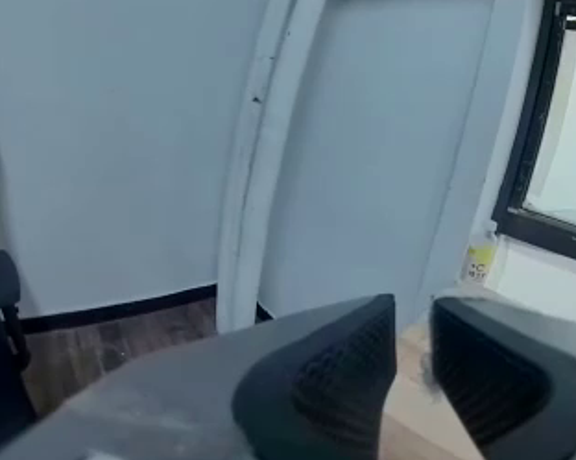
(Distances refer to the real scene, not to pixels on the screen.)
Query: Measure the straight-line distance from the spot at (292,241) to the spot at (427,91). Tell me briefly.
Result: Approximately 79 centimeters.
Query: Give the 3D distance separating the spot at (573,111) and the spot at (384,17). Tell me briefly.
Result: About 74 centimeters, straight-line.
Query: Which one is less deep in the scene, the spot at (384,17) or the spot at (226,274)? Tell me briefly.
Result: The spot at (384,17) is nearer.
